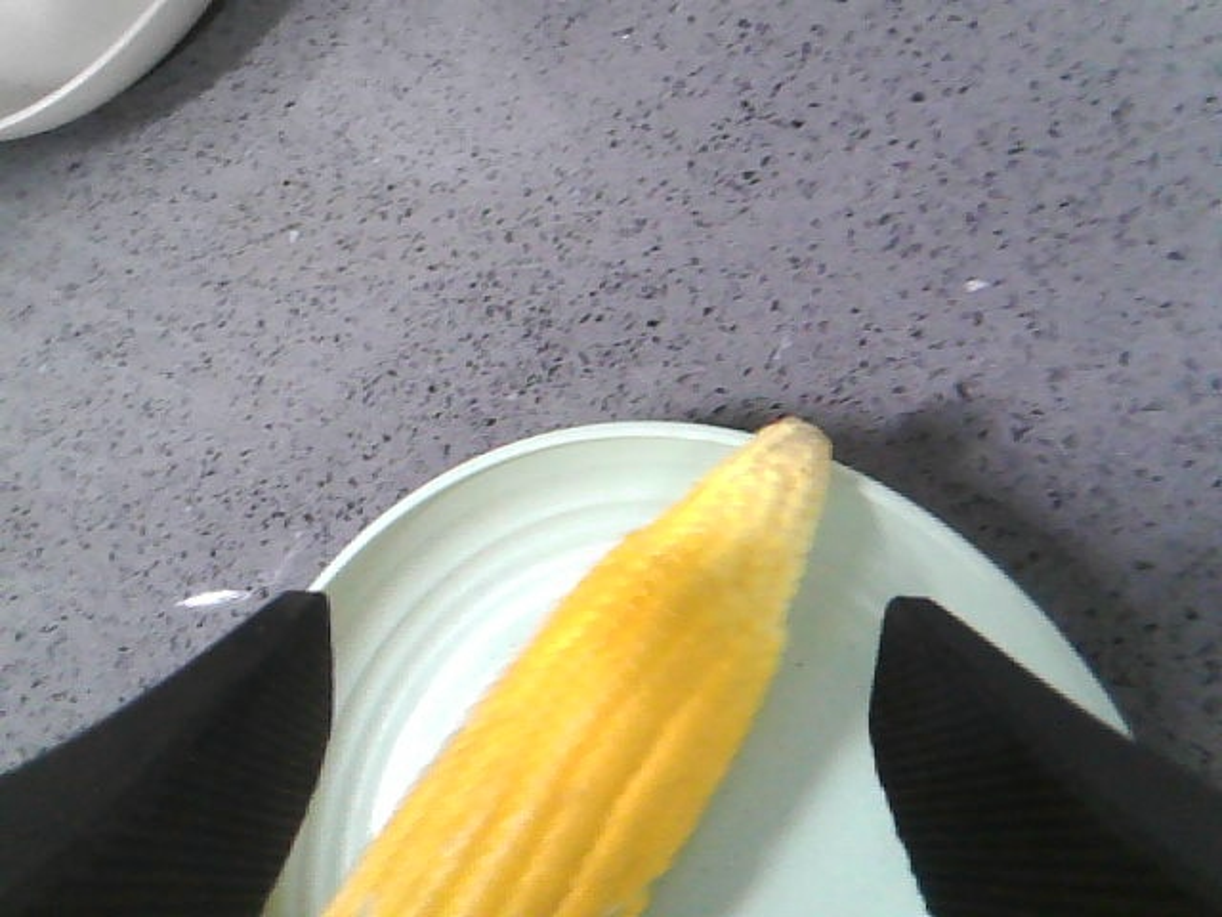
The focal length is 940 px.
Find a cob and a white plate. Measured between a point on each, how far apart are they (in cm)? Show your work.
Cob: at (562, 801), depth ≈ 15.4 cm
White plate: at (443, 587), depth ≈ 20.2 cm
Difference in the image plane ≈ 3.8 cm
Depth difference = 20.2 − 15.4 = 4.8 cm
Total distance = √(difference in the image plane² + depth difference²) = √(3.8² + 4.8²) = 6.1 cm
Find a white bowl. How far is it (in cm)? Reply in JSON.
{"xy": [69, 52], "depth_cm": 30.7}
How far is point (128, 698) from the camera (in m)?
0.246
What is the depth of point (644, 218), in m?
0.226
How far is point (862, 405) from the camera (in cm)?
19.6
